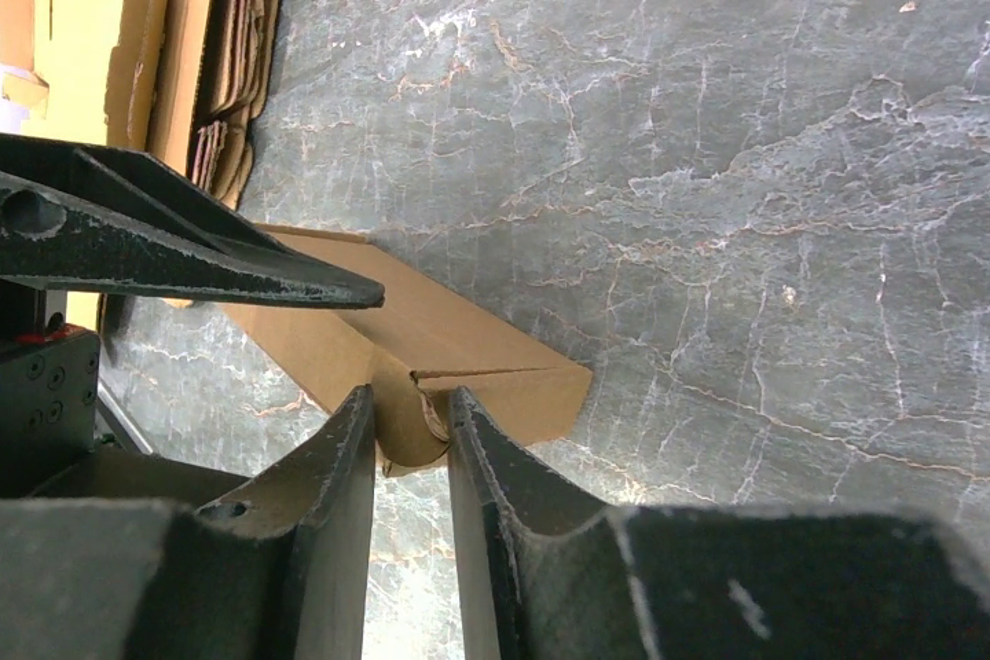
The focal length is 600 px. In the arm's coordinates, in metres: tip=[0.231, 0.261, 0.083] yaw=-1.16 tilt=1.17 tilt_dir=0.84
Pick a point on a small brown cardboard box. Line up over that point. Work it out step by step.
Small brown cardboard box: at (426, 344)
Going straight down, the gripper lands at: (411, 398)
Error right in the picture ≈ -0.009 m, ignoring height (the point only appears right of the landing spot because of the viewpoint)
Error up in the picture ≈ 0.015 m
Picture right, in the arm's axes = (cos(yaw), sin(yaw)) = (cos(-1.16), sin(-1.16)) = (0.399, -0.917)
Picture up, in the arm's axes = (-sin(yaw), cos(yaw)) = (0.917, 0.399)
Move = error right × picture right + error up × picture up = -0.009 × (0.399, -0.917) + 0.015 × (0.917, 0.399) = (0.010, 0.014) m
New position = tip + move = (0.231, 0.261) + (0.010, 0.014) = (0.241, 0.275) m
Distance to move = √(0.010² + 0.014²) = 0.017 m
Already lined up (within 0.02 m)? 0.017 < 0.02, so yes
